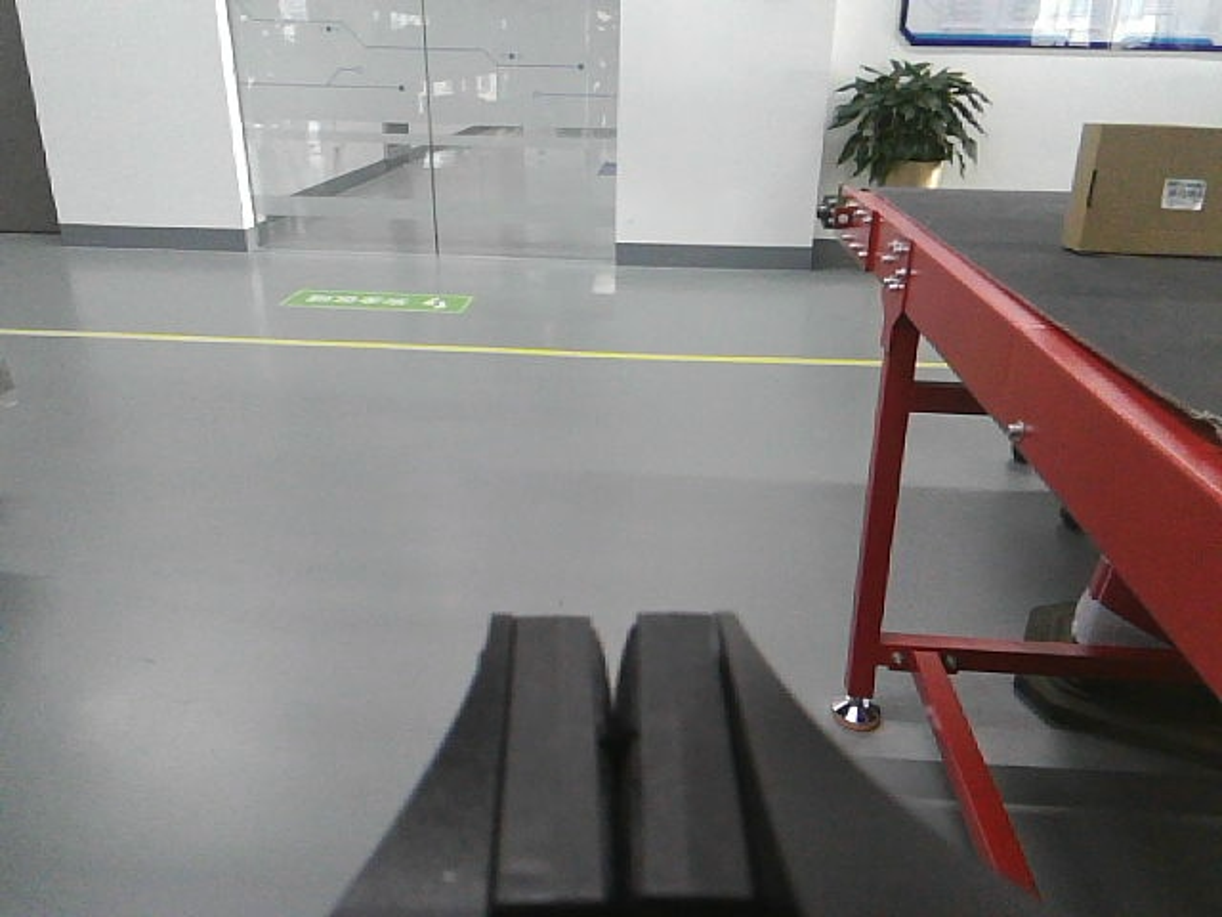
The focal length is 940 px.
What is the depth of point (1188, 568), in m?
0.53
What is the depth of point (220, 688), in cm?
153.5
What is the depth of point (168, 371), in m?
2.92
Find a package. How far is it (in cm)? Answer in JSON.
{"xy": [1146, 188], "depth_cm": 115.5}
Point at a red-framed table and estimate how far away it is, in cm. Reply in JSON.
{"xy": [993, 325], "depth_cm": 93.3}
